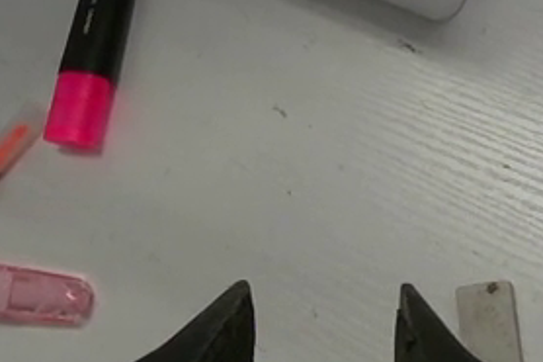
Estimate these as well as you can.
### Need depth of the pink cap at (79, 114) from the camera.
35.0 cm.

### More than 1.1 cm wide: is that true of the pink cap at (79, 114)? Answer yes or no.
Yes.

